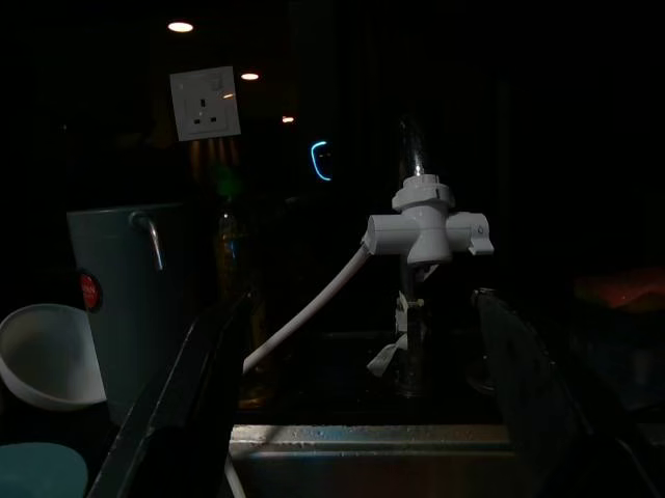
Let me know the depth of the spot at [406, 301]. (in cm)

Estimated at 46.4cm.

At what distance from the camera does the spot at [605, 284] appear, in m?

It's 0.438m away.

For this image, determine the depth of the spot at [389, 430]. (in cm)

Roughly 44.8cm from the viewpoint.

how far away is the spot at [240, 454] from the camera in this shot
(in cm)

Around 44.6cm.

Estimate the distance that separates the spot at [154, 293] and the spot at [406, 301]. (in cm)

Straight line: 27.0cm.

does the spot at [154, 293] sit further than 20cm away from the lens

yes

